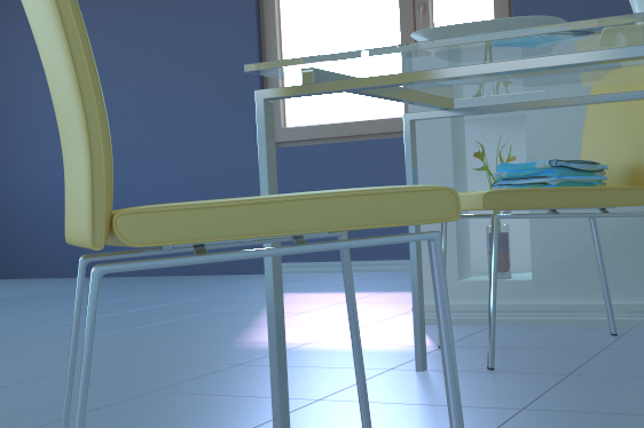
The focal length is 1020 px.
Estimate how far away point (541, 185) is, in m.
2.333
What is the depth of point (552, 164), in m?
2.323
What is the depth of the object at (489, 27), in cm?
152.6
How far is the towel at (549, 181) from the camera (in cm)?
233.9
